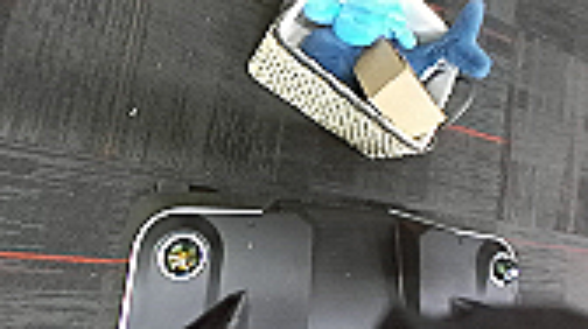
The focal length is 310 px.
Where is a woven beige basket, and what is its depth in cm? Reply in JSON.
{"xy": [292, 75], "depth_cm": 60.4}
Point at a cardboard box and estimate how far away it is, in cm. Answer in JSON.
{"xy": [397, 92], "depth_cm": 56.8}
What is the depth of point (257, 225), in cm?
42.0
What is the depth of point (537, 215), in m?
1.025
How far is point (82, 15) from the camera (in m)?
0.579
